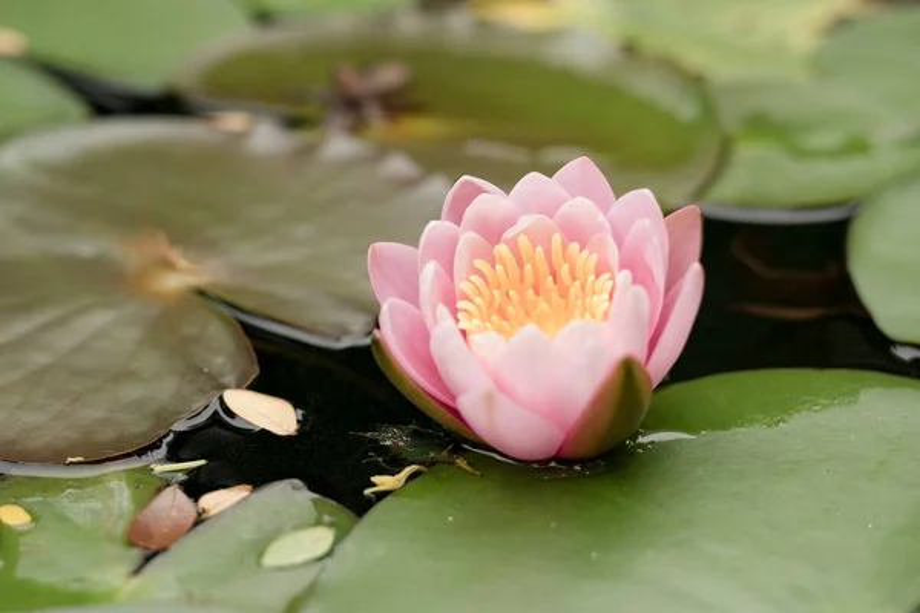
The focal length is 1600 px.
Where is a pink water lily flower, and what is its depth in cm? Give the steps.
Pixel: (540, 311)
Edge pixels: (377, 354), (699, 265)
Span in pixels = √((699 − 377)² + (354 − 265)²) = 334 px
Actual span ≈ 9.3 cm
Depth = focal length × actual span ÷ span in pixels = 1600 × 9.3 ÷ 334 = 44.6 cm
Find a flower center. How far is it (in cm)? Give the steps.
Pixel: (534, 290)
Edge pixels: (457, 302), (611, 278)
Span in pixels = √((611 − 457)² + (302 − 278)²) = 156 px
Actual span ≈ 4.3 cm
Depth = focal length × actual span ÷ span in pixels = 1600 × 4.3 ÷ 156 = 44.1 cm
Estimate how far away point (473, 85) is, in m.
0.698
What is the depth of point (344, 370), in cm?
50.4
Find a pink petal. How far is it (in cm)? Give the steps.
Pixel: (675, 322)
Edge pixels: (652, 383), (698, 262)
Span in pixels = √((698 − 652)² + (383 − 262)²) = 129 px
Actual span ≈ 3.6 cm
Depth = focal length × actual span ÷ span in pixels = 1600 × 3.6 ÷ 129 = 44.7 cm
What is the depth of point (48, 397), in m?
0.479
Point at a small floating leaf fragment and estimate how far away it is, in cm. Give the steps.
Pixel: (262, 411)
Edge pixels: (224, 394), (296, 425)
Span in pixels = √((296 − 224)² + (425 − 394)²) = 78 px
Actual span ≈ 2.4 cm
Depth = focal length × actual span ÷ span in pixels = 1600 × 2.4 ÷ 78 = 49.2 cm
